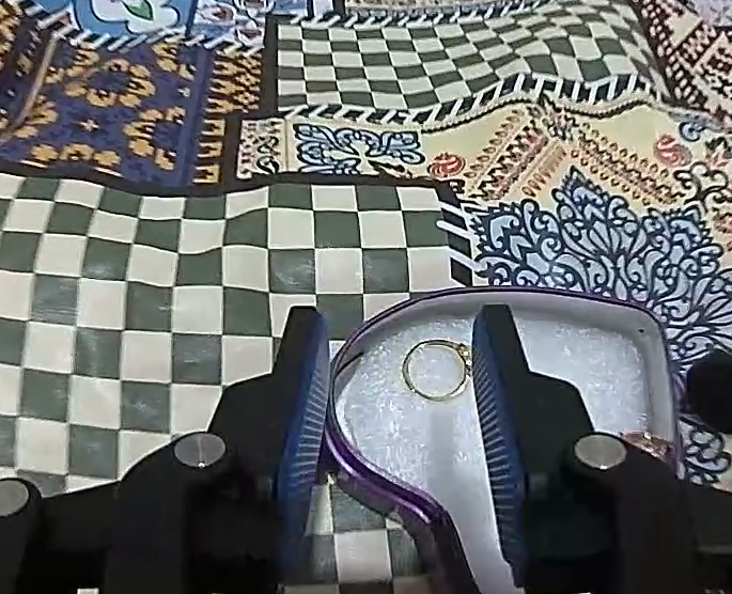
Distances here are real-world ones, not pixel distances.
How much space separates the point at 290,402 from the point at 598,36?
0.918 feet

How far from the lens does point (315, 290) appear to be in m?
0.206

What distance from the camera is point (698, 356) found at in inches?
8.28

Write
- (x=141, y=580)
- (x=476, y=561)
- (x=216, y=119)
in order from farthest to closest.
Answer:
1. (x=216, y=119)
2. (x=476, y=561)
3. (x=141, y=580)

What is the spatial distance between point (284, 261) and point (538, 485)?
139 mm

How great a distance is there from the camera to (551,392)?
9.8cm

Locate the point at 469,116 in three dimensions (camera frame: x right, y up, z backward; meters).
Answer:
(0.044, 0.076, -0.268)

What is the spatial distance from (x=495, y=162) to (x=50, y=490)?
18.9 cm

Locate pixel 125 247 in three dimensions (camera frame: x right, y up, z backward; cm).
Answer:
(-7.5, 1.3, -19.6)

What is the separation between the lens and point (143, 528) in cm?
7.0

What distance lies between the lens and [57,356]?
178mm

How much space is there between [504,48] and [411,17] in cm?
7.5

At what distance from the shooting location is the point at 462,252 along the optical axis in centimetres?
21.5

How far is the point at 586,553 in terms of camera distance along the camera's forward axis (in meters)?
0.072

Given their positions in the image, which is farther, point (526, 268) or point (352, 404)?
point (526, 268)

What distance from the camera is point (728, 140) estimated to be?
259 mm

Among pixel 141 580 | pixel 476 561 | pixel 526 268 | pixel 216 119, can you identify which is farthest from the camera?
pixel 216 119

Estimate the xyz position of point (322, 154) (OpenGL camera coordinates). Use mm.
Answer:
(-16, 52, -239)

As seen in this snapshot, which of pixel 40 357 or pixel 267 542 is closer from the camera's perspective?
pixel 267 542

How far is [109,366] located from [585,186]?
7.27 inches

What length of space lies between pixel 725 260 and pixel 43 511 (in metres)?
0.244

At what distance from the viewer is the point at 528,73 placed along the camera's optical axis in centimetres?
27.7
